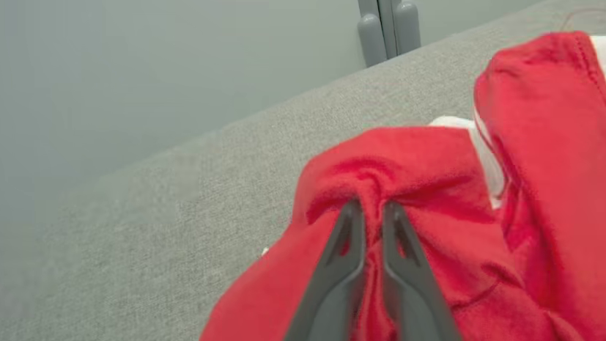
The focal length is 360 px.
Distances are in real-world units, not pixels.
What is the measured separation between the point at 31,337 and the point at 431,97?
27.5 cm

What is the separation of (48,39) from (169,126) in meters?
0.194

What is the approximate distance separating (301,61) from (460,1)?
0.979 ft

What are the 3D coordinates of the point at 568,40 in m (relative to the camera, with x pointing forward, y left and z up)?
(0.130, -0.106, 0.053)

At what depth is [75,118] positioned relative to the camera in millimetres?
604

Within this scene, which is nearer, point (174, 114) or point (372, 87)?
point (372, 87)

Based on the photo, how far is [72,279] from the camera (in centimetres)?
22.4

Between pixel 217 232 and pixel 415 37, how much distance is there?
0.554 metres

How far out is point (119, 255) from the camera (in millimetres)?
225

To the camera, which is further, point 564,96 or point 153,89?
point 153,89

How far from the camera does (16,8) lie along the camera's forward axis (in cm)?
49.1

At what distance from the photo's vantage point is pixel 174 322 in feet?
0.599

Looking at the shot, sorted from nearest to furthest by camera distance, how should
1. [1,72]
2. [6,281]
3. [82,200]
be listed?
[6,281]
[82,200]
[1,72]

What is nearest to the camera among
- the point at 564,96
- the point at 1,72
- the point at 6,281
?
the point at 564,96

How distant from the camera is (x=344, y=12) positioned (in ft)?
1.913

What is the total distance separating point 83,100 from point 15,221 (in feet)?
1.164

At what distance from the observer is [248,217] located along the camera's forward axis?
213 millimetres

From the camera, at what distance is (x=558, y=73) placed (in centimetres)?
13.2

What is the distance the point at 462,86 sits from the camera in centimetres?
23.7

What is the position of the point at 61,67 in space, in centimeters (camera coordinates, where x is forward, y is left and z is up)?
(55.0, 33.0, 14.2)

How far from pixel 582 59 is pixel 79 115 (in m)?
0.653

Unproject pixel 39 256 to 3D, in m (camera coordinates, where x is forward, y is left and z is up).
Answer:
(0.248, 0.167, -0.055)

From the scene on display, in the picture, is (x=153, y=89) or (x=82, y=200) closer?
(x=82, y=200)
